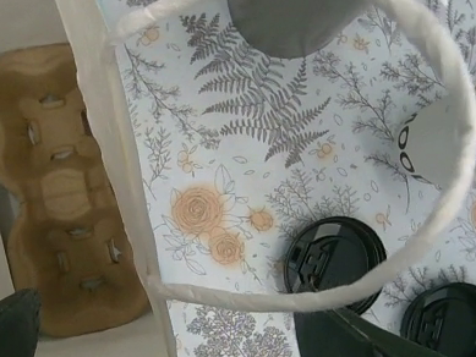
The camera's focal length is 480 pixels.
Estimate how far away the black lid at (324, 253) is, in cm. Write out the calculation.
Actual size: about 8.4 cm
Edges: (284, 264), (380, 240)
Apparent size = sqrt((380 - 284)^2 + (264 - 240)^2) = 99 px
Distance from the camera = focal length * actual size / apparent size = 480 * 8.4 / 99 = 40.7 cm
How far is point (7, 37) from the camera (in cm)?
32.1
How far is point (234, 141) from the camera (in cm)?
41.3
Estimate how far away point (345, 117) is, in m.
0.416
